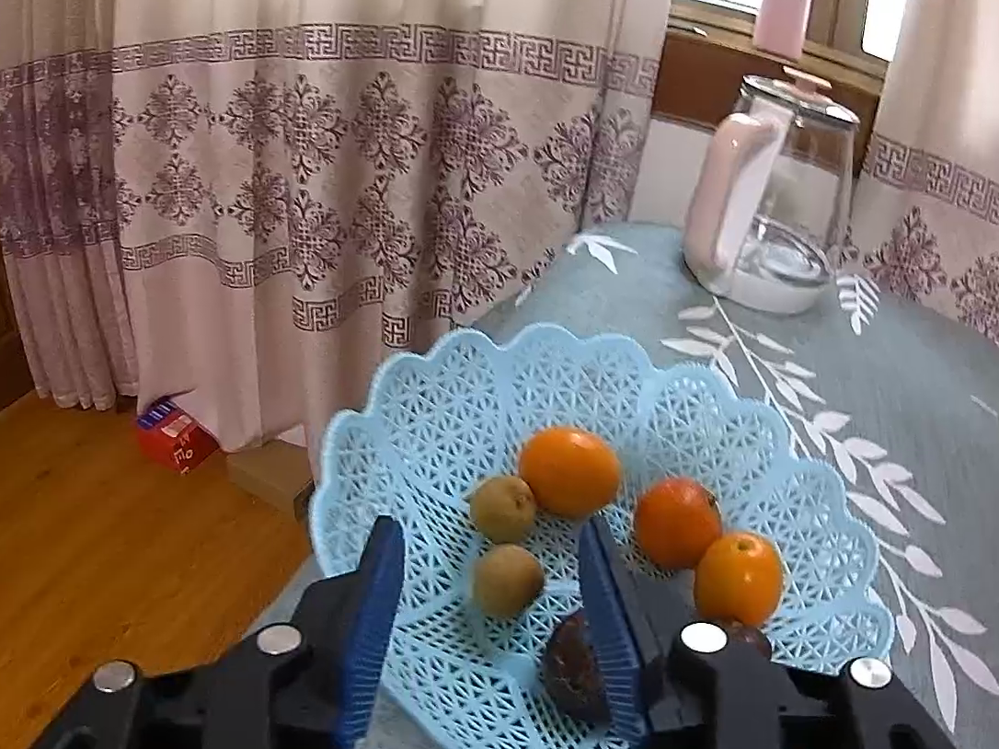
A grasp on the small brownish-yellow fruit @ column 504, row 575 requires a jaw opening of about 0.025 m.
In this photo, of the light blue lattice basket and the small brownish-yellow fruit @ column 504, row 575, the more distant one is the light blue lattice basket.
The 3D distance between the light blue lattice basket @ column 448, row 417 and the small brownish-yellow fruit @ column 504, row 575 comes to 0.076 m.
